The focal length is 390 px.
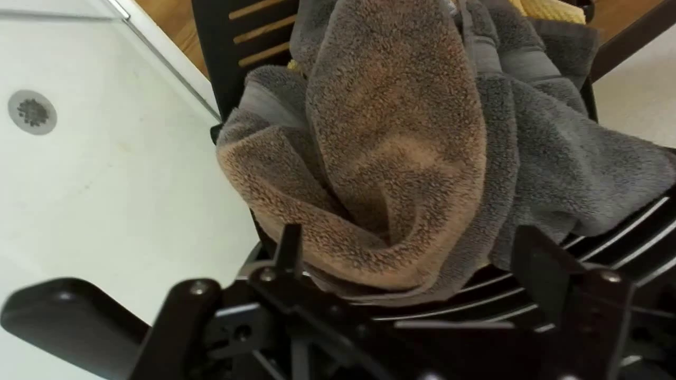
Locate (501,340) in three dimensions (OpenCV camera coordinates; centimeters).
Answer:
(3.9, 3.5, 9.2)

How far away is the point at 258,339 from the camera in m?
0.12

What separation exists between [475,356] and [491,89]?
0.29 m

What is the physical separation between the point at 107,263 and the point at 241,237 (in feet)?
1.32

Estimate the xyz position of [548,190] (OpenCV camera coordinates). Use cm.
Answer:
(17.6, -0.1, 32.5)

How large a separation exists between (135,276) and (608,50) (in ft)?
4.67

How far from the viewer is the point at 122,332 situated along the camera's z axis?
245mm

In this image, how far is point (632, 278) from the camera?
35.4 cm

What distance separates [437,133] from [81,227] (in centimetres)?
112.9

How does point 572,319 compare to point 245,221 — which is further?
point 245,221

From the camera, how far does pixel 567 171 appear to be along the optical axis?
0.33m

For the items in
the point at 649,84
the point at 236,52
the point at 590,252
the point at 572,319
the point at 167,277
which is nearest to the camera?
the point at 572,319

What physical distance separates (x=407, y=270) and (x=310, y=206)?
9.6 centimetres

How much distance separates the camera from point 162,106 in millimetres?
968

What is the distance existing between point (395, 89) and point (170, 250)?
3.317 ft

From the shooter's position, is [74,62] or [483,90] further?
[74,62]

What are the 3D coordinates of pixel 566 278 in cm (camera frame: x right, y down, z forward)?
(7.4, 2.8, 12.5)

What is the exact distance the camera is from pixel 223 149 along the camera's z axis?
0.38 meters

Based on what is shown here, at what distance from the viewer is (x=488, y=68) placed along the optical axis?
0.33m

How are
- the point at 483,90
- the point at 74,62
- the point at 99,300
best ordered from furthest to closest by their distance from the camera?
the point at 74,62 > the point at 483,90 > the point at 99,300

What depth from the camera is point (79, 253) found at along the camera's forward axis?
44.20 inches

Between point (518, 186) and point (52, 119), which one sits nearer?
point (518, 186)

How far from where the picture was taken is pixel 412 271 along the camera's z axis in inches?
11.04
